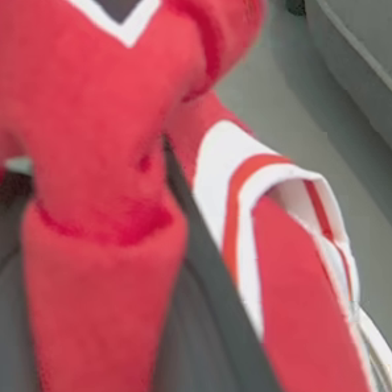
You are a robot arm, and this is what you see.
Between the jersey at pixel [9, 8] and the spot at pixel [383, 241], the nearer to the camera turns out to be the jersey at pixel [9, 8].
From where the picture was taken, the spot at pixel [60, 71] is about 0.064 m away.
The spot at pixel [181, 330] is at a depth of 0.069 m.
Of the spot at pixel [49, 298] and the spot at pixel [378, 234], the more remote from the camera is the spot at pixel [378, 234].
